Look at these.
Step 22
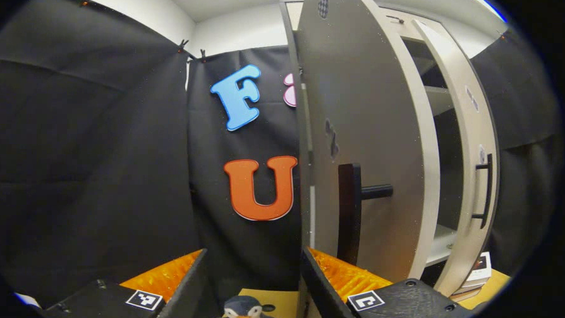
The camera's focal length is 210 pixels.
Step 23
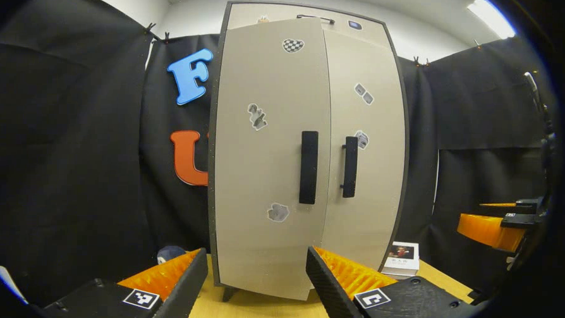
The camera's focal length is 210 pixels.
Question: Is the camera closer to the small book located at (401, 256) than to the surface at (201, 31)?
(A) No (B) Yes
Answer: (B)

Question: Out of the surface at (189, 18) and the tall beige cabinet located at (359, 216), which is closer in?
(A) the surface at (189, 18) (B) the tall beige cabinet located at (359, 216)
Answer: (B)

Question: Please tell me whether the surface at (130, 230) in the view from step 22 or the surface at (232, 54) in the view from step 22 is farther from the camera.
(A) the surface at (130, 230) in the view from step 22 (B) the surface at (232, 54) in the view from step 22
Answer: (B)

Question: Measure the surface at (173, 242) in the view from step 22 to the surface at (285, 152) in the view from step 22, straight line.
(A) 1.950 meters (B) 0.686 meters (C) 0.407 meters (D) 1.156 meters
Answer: (B)

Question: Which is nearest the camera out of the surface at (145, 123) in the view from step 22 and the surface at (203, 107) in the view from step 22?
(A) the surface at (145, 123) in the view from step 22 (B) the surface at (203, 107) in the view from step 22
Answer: (A)

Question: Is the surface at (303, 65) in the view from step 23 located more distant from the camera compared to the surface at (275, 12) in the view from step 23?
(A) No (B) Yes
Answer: (A)

